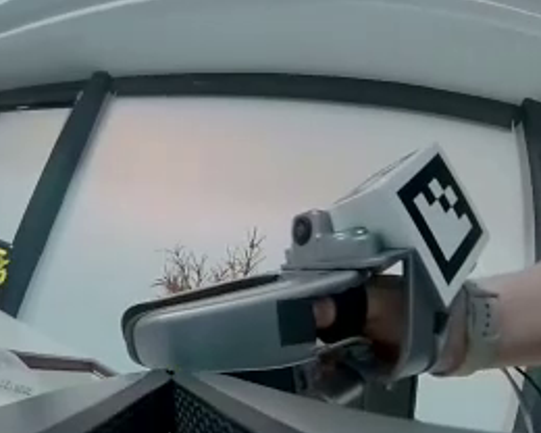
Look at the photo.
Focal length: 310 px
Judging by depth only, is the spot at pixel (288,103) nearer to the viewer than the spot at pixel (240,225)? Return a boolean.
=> False
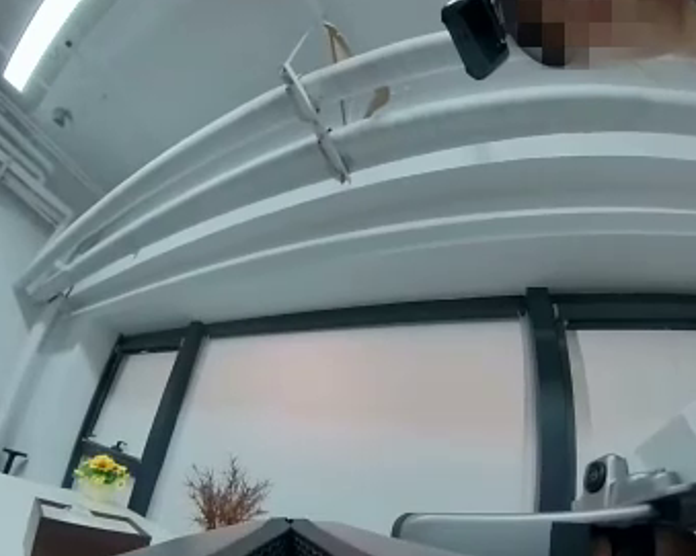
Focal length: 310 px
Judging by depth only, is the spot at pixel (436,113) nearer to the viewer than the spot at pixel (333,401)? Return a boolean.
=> True
